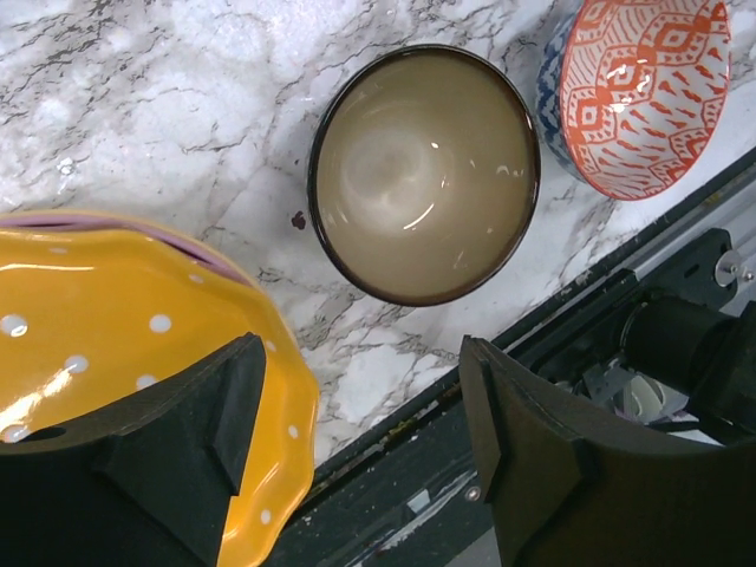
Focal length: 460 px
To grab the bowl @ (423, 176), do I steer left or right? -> right
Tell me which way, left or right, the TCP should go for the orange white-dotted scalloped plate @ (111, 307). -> left
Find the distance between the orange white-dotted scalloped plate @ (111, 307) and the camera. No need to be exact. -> 18 cm
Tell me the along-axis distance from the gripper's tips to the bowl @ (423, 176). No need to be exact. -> 14 cm
